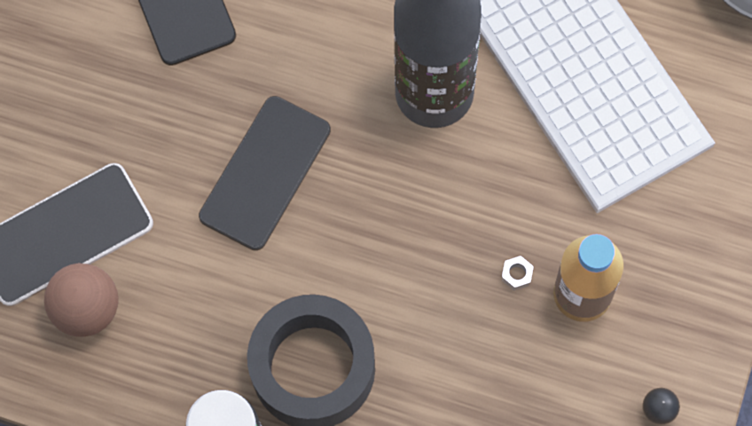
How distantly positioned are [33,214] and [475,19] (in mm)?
463

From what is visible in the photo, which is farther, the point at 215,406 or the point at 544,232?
the point at 544,232

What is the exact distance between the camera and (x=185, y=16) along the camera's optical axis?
70.41 inches

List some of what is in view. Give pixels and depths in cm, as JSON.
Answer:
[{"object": "bottle", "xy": [588, 278], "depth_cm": 159.5}]

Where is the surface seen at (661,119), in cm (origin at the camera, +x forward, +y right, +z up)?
(173.8, 26.9, 8.8)

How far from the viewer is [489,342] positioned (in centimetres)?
169.1

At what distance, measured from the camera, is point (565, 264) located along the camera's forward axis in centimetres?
161.1

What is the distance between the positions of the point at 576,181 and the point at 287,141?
0.902 feet

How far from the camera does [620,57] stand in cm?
175.9

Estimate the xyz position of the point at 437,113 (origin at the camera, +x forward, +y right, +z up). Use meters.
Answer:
(1.720, 0.057, 0.093)

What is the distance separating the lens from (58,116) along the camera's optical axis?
1.767 meters

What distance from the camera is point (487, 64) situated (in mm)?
1777

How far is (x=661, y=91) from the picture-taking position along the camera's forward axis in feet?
5.731

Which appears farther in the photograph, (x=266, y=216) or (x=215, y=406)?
(x=266, y=216)

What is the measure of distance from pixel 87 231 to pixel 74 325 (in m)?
0.110

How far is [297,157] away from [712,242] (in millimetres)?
396

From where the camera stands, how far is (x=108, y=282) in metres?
1.663
